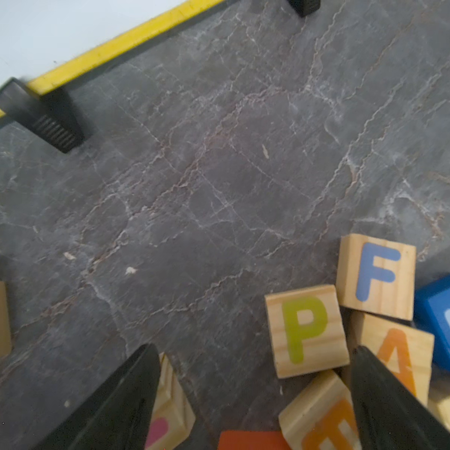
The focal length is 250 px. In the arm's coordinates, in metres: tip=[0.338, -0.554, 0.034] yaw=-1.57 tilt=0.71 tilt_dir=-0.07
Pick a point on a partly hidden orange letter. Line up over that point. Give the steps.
Partly hidden orange letter: pixel (319, 419)
Where the gripper would land: (250, 348)
Gap right in the picture: about 0.026 m
Gap up in the picture: about -0.022 m
Picture right, in the arm's axes = (cos(yaw), sin(yaw)) = (cos(-1.57), sin(-1.57)) = (0.001, -1.000)
Picture up, in the arm's axes = (-sin(yaw), cos(yaw)) = (1.000, 0.001)
Move = gap right * picture right + gap up * picture up = 0.026 * (0.001, -1.000) + (-0.022) * (1.000, 0.001) = (-0.022, -0.026) m
Target = tip + move = (0.338, -0.554) + (-0.022, -0.026) = (0.316, -0.580) m
Distance to move = sqrt((-0.022)^2 + (-0.026)^2) = 0.034 m
Lined up before the move (within 0.02 m)? 0.034 >= 0.02, so no
